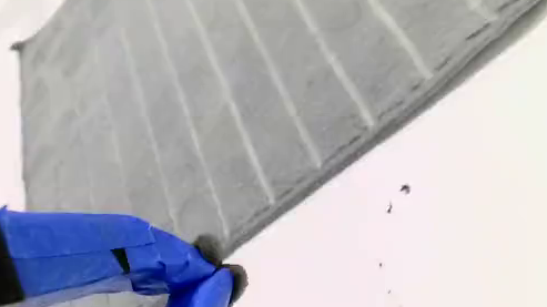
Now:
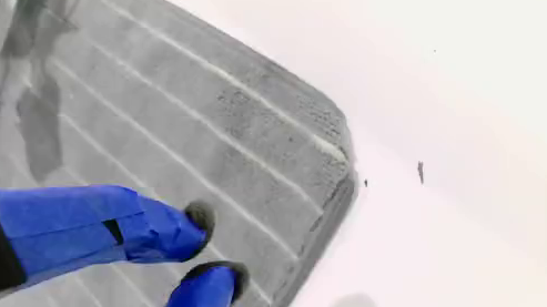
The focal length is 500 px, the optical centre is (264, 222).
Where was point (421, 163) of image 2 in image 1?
out of view
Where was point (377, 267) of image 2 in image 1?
[528, 100]
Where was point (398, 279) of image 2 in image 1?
out of view
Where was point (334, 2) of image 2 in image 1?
out of view
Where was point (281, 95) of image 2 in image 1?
out of view
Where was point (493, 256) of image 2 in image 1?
out of view
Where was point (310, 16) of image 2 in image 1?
out of view
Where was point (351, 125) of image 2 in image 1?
out of view
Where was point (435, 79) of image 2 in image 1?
out of view
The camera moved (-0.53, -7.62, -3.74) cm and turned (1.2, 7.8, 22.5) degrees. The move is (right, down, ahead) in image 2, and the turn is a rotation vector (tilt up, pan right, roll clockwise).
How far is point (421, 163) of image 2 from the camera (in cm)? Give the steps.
In image 1: out of view, so can't triangulate
Depth by eye ≈ 19.2 cm
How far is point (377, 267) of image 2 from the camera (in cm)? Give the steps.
In image 1: (528, 100)
Lens distortion: small
With the camera's turn undone = (528, 100) rotated by (-1.2, -7.8, -22.5) degrees = (387, 43)
Parallax in y = 43 − 267 = -224 px
Pixels from centre = 43 − 222 = -179 px
Depth = (focal length × move down − pixels from centre × move ahead) / parallax = (500 × (-7.62) − (-179) × (-3.74)) / (-224) = (-3810 − 669.46) / (-224) = -4479.46 / (-224) = 20.0 cm
